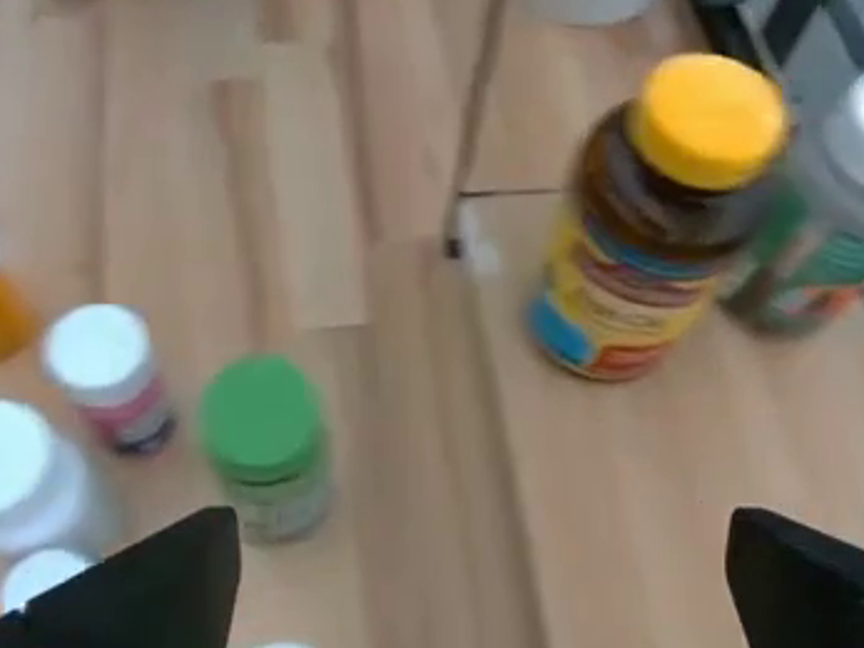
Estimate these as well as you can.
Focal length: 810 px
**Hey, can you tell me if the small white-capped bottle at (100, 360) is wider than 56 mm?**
No

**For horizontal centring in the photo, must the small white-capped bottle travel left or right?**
Right

